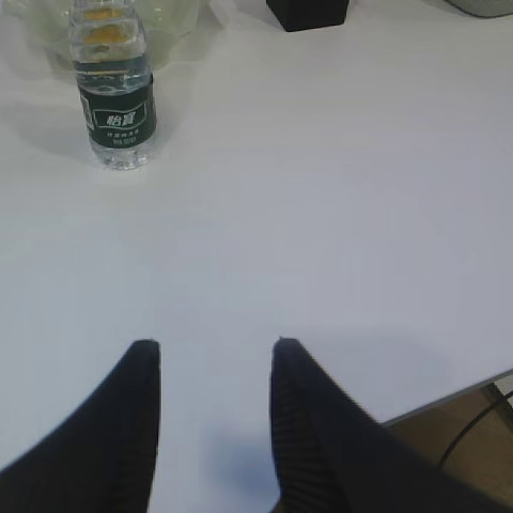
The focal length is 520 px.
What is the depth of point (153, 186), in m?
0.451
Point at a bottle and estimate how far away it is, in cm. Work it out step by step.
Location: (106, 27)
Opposite edges: (79, 88), (152, 76)
Span in the image = sqrt((152 - 79)^2 + (88 - 76)^2) = 74 px
True span: about 5.7 cm
Distance = focal length * true span / span in the image = 520 * 5.7 / 74 = 40.1 cm
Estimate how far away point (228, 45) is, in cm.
58.8
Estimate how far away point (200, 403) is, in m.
0.333
